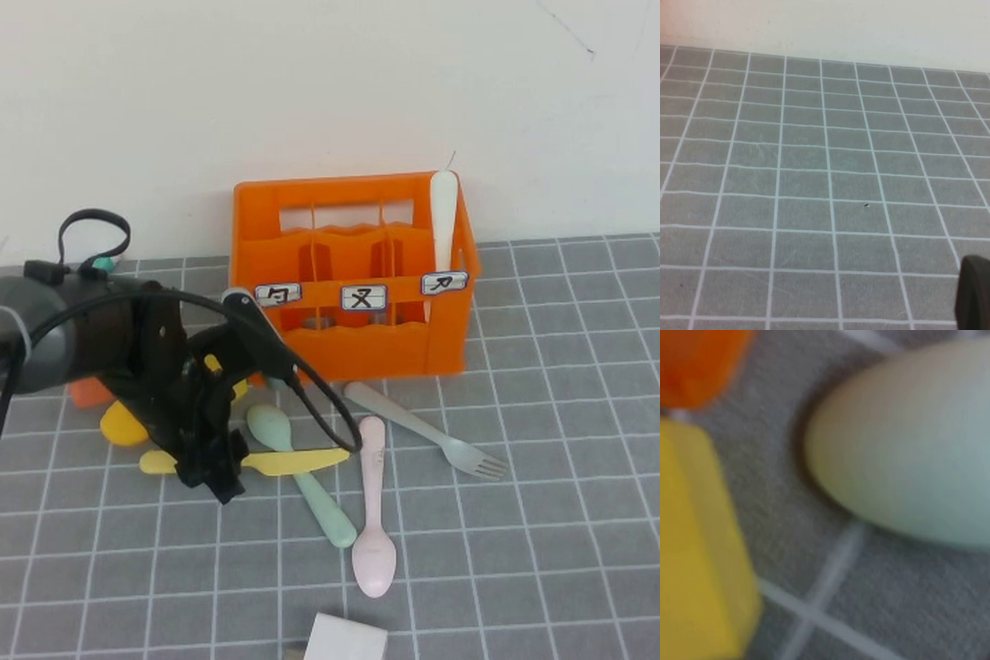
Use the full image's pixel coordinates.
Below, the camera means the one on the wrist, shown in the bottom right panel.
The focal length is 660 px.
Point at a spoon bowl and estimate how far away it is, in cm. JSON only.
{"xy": [953, 441], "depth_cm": 11.5}
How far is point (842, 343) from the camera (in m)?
0.130
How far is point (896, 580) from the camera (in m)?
0.136
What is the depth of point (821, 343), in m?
0.132
